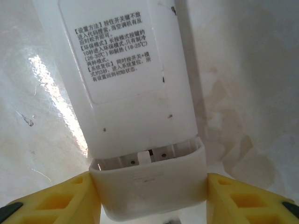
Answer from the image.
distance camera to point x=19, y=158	103 millimetres
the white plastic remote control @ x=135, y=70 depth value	73 millimetres
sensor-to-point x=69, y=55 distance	71 millimetres
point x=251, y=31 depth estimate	86 millimetres
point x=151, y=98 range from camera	76 millimetres
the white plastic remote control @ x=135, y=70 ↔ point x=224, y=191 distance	59 millimetres
